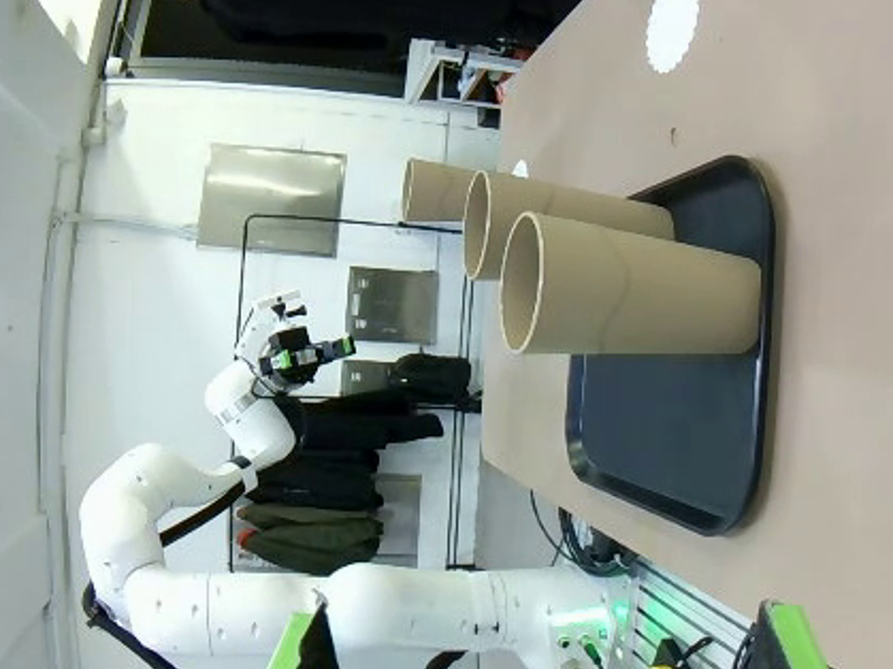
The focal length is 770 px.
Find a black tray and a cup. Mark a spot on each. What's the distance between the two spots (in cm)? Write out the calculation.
Black tray: pixel (663, 427), depth ~ 61.5 cm
Cup: pixel (589, 288), depth ~ 43.2 cm
Offset in the image plane ~ 11.2 cm
Depth offset = 61.5 - 43.2 = 18.3 cm
Straight-line distance = sqrt(offset in the image plane**2 + depth offset**2) = sqrt(11.2**2 + 18.3**2) = 21.5 cm
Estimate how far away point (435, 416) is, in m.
4.10
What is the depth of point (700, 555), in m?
0.55
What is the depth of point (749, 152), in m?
0.50
